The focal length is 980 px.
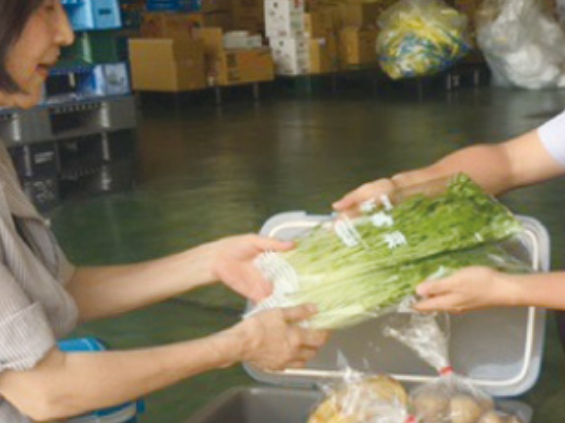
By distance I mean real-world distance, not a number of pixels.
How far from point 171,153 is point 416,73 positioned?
332 cm

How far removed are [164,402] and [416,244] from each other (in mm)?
1250

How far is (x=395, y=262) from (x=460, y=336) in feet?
1.02

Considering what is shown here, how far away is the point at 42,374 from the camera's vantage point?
1.26 m

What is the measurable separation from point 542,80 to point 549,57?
234mm

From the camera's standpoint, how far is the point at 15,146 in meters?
4.87

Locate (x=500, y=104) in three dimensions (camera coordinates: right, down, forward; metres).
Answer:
(1.84, -0.90, 8.14)

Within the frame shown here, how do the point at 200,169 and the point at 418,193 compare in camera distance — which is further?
the point at 200,169

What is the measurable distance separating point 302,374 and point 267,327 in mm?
515

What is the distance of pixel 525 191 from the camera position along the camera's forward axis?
16.2 ft

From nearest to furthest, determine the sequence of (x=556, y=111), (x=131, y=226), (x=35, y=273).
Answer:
(x=35, y=273) < (x=131, y=226) < (x=556, y=111)

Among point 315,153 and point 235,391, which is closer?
point 235,391

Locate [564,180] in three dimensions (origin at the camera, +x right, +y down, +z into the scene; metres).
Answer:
(1.50, -0.16, 5.12)

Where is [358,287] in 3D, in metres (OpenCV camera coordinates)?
(0.14, 0.14, 1.73)

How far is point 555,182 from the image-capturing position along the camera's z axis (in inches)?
201

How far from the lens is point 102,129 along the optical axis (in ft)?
17.3

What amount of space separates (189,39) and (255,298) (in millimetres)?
7448

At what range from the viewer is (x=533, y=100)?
27.2ft

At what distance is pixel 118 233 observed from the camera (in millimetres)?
4524

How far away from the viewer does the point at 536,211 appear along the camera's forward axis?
178 inches

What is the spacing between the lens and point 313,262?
1.77m

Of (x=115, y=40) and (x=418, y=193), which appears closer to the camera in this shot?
(x=418, y=193)

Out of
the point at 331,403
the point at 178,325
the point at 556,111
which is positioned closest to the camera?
the point at 331,403
